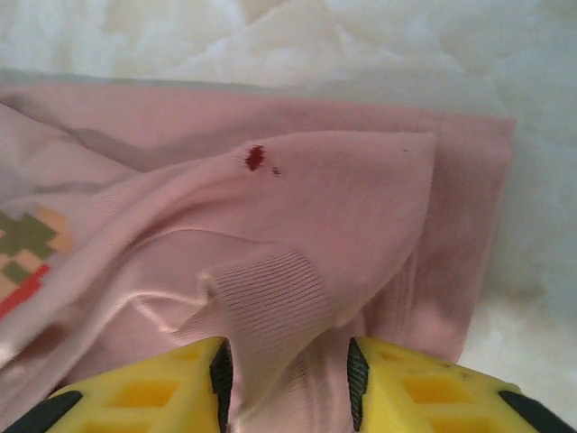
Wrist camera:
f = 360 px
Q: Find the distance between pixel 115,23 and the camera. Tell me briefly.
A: Looks like 0.180 m.
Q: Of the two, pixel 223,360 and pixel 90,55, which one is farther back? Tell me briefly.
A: Pixel 90,55.
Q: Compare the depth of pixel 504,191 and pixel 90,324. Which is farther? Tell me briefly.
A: Looks like pixel 90,324.
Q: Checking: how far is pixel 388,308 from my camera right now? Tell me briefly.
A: About 0.112 m from the camera.
